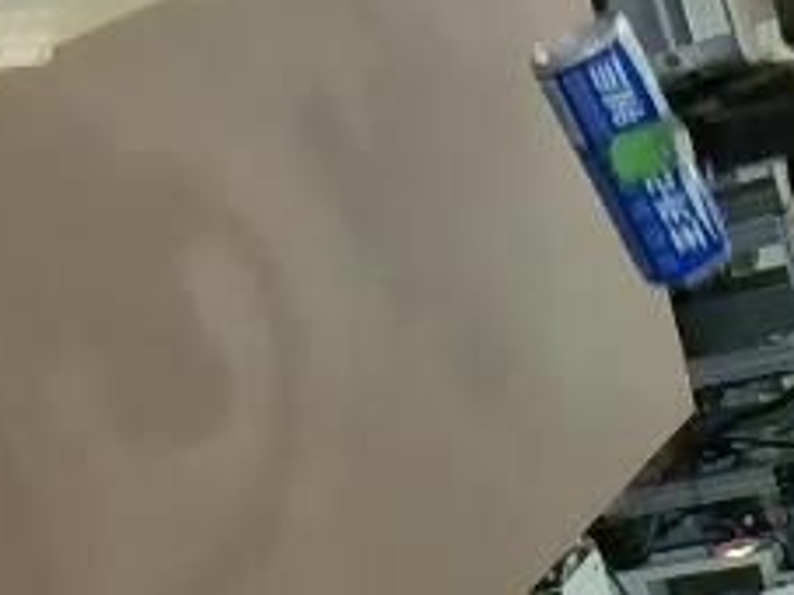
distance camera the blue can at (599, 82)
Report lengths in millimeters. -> 589 millimeters
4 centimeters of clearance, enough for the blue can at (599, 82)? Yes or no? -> no
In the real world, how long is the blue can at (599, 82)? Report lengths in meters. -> 0.136 meters
